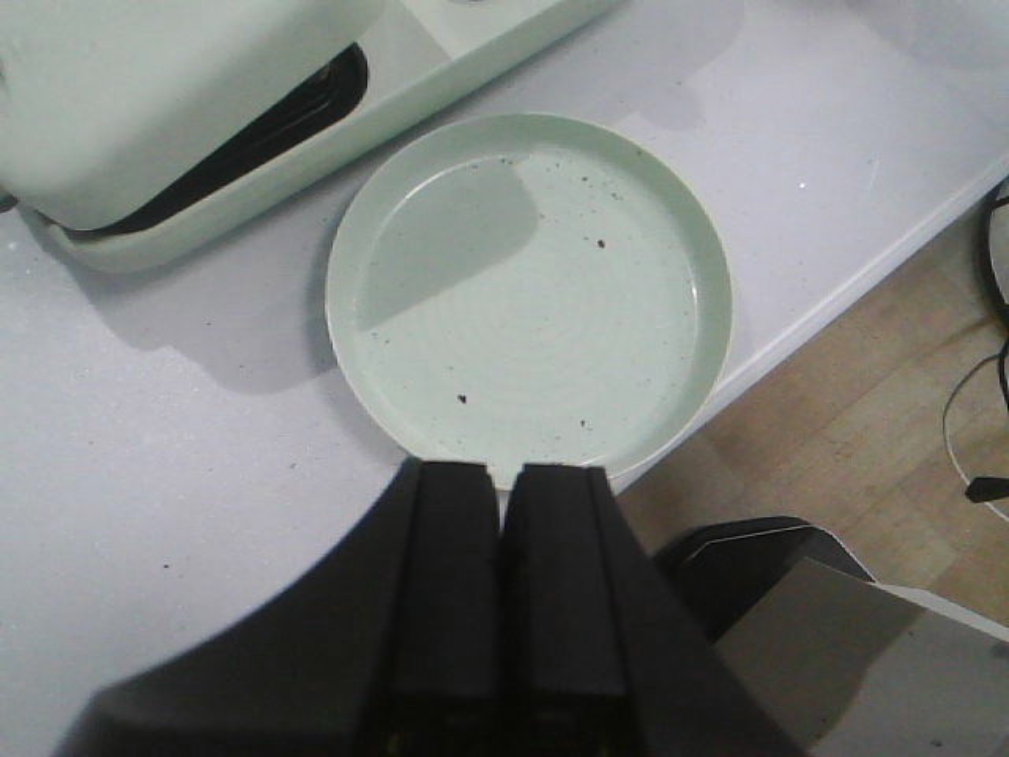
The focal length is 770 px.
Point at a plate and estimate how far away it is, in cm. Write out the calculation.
Position in the image: (530, 290)
Edges: (328, 319), (728, 279)
Size in the image = sqrt((728 - 328)^2 + (319 - 279)^2) = 402 px
Real size: about 18.4 cm
Distance = focal length * real size / size in the image = 770 * 18.4 / 402 = 35.2 cm
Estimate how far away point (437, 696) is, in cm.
7.1
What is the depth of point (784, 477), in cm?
116.3
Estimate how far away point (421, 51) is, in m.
0.340
